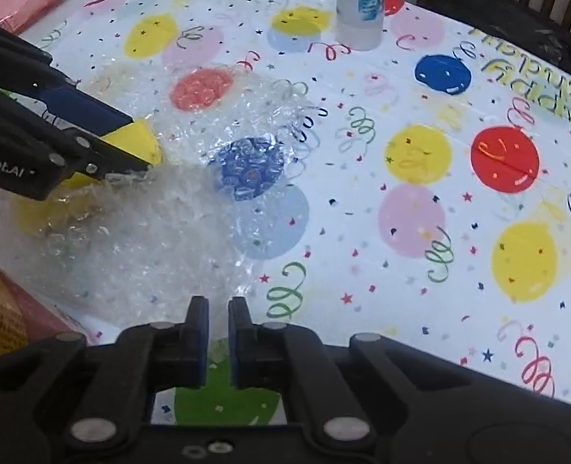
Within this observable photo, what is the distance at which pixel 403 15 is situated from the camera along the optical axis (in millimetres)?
295

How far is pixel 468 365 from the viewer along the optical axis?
0.175m

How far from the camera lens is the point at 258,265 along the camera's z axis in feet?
0.660

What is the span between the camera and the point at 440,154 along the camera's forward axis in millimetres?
229

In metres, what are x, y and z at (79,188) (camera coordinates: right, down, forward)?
(-0.113, -0.024, 0.217)

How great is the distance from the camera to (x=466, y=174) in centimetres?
22.2

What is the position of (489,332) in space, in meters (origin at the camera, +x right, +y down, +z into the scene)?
(0.096, 0.047, 0.181)

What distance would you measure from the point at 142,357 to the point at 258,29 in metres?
0.271

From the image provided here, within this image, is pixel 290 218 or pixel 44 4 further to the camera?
pixel 44 4

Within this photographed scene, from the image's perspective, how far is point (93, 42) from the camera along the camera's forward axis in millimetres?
296

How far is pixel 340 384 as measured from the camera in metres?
0.075

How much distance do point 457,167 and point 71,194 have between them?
0.708 ft

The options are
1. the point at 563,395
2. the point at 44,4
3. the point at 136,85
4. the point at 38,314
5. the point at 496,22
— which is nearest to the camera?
the point at 38,314

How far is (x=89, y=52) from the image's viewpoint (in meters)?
0.290

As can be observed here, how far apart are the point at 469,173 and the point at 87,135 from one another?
19.7 cm

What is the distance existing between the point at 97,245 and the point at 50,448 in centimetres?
17.3

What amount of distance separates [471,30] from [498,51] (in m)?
0.029

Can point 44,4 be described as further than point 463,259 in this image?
Yes

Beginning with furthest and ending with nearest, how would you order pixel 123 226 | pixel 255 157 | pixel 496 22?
pixel 496 22
pixel 255 157
pixel 123 226

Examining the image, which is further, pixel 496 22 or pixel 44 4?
pixel 496 22

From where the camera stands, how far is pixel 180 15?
0.304 meters

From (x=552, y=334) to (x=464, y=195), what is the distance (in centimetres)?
8.7

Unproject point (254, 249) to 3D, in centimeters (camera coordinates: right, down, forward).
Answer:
(-1.5, 0.8, 20.5)
